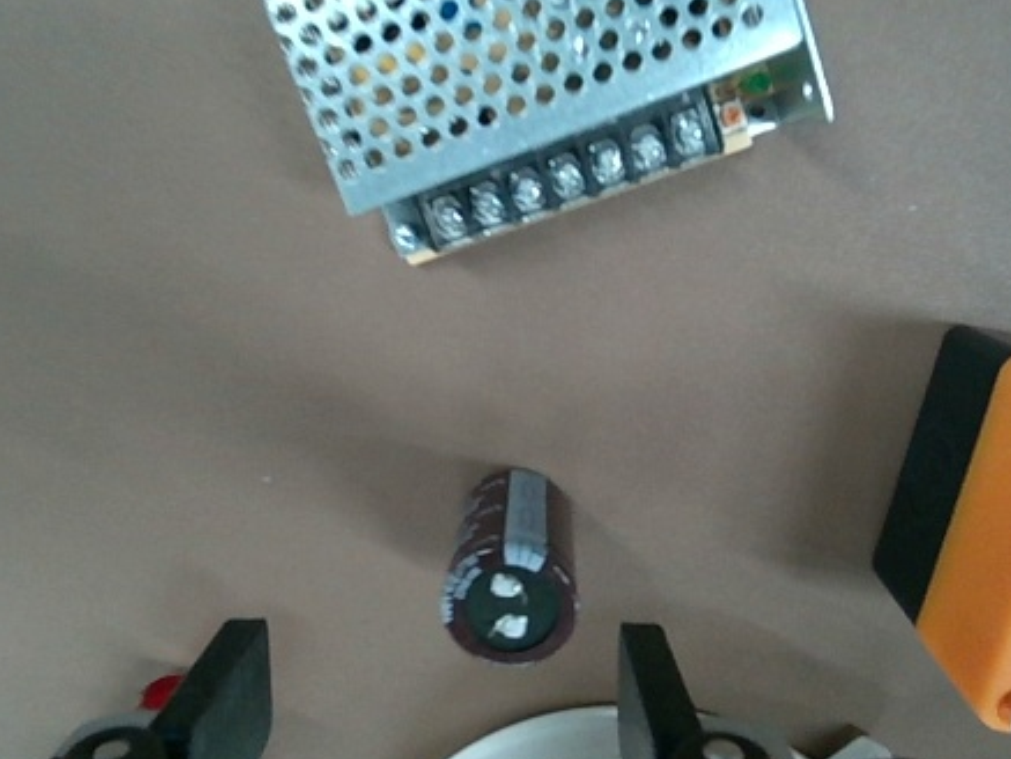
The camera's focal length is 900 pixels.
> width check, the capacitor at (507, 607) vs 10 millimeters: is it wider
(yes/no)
yes
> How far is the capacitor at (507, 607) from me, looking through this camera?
191 millimeters
